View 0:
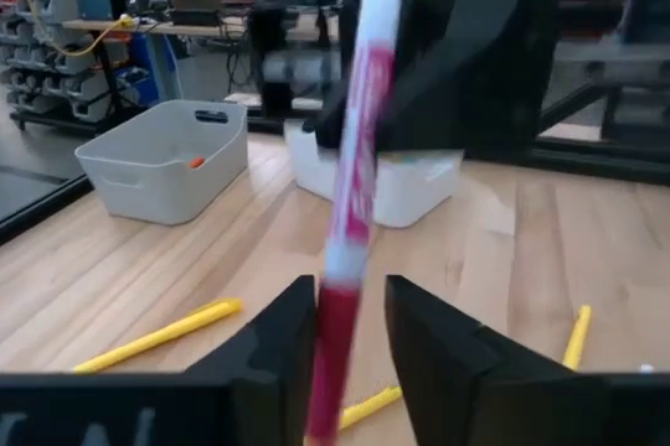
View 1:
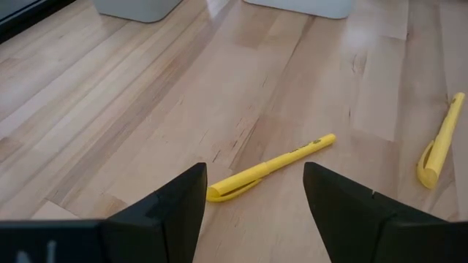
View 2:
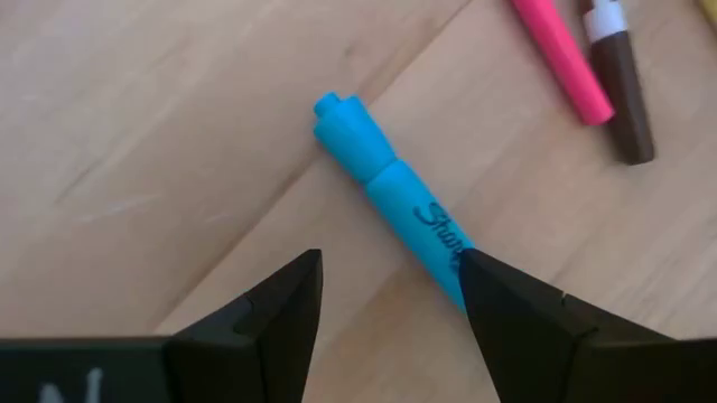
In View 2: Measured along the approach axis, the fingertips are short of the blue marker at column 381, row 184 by 1.1 cm.
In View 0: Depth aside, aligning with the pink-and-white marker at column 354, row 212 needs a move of 0.1 cm left and 2.5 cm up.
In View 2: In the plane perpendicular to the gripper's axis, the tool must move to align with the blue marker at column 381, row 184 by 0.4 cm left and 2.3 cm up.
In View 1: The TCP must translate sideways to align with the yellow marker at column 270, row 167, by 2.1 cm right.
